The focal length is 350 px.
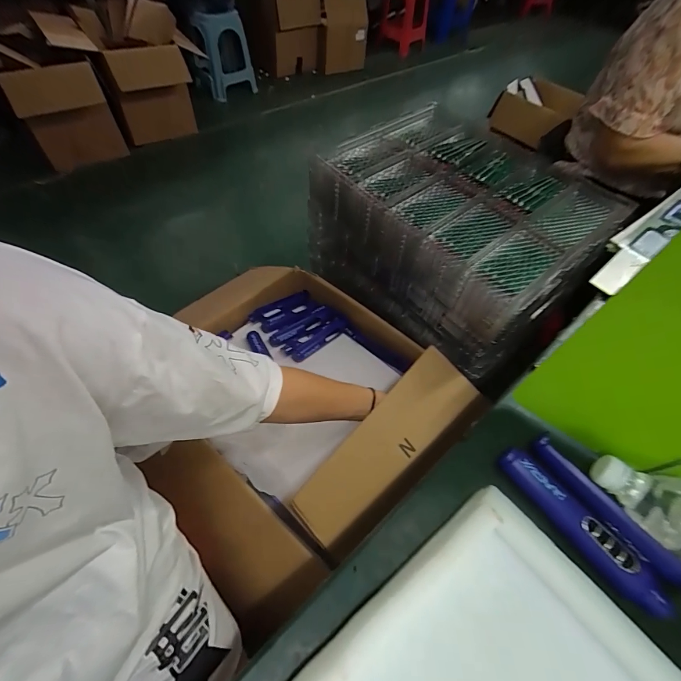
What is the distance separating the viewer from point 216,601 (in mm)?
481

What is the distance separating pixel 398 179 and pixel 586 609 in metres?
0.76

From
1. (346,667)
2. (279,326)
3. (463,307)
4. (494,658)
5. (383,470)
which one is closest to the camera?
(346,667)

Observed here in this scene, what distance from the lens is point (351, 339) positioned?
2.790ft

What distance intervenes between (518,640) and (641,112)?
95.2 centimetres

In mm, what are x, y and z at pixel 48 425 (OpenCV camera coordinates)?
(-193, 56, 232)

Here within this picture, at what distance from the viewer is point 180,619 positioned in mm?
422

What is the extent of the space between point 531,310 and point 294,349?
1.529 ft

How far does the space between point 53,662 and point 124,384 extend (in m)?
0.34

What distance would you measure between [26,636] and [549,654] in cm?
49.1

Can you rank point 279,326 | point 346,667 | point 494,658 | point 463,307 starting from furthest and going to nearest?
point 279,326, point 463,307, point 494,658, point 346,667

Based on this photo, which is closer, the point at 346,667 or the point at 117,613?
the point at 346,667

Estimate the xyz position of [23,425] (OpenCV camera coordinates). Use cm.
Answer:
(-19.7, 5.3, 21.8)

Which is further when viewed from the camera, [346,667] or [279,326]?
[279,326]

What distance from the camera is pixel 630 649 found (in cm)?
26.6

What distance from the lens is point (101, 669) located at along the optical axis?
0.38m

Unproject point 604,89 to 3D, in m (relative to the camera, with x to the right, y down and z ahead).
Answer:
(0.593, -0.564, 0.791)

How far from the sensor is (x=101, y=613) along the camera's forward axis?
0.38m

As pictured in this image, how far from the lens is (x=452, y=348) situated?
72.0 cm

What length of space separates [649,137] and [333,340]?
790mm

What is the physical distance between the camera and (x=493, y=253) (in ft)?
2.16

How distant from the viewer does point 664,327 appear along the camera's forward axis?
0.45 m

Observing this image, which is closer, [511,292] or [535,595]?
[535,595]
